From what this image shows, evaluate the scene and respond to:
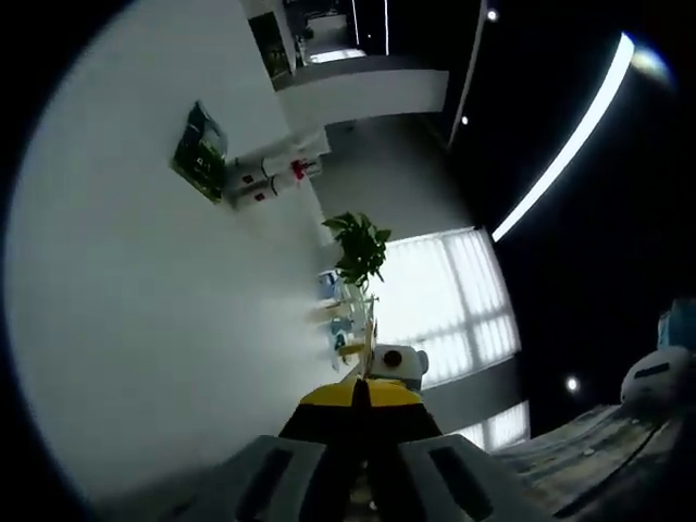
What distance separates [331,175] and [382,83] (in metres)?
1.429

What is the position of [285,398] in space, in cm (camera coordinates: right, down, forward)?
(-13.7, 23.2, 37.4)

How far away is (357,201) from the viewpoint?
278.3 centimetres

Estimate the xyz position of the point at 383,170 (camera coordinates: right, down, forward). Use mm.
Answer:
(345, -1437, 2892)

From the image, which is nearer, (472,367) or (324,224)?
(324,224)

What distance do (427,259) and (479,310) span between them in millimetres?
884

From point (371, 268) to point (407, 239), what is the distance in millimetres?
1628

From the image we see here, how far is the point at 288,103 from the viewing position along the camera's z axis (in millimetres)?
1992

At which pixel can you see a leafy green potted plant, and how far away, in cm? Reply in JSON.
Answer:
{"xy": [357, 241], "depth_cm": 112.0}

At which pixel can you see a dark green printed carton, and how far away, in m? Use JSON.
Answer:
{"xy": [200, 153], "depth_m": 0.238}

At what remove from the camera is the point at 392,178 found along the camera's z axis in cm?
285.9

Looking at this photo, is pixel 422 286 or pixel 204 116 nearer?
pixel 204 116

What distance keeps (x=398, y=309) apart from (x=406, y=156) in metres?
2.166

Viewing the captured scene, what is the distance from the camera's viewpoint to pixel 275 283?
0.485 m

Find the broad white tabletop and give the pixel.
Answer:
(143, 327)

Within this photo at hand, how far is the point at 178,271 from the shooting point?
7.62 inches

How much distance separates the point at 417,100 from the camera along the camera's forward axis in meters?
2.205

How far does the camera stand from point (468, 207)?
2755 mm

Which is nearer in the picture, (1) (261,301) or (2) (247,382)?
(2) (247,382)

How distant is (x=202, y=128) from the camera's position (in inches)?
9.31
